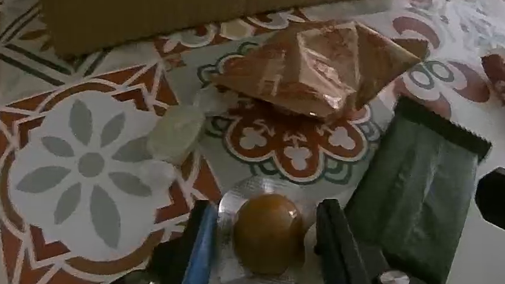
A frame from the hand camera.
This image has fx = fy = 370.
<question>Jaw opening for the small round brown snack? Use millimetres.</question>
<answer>23 mm</answer>
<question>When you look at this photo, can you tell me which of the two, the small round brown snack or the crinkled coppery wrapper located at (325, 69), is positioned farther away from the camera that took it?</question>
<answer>the crinkled coppery wrapper</answer>
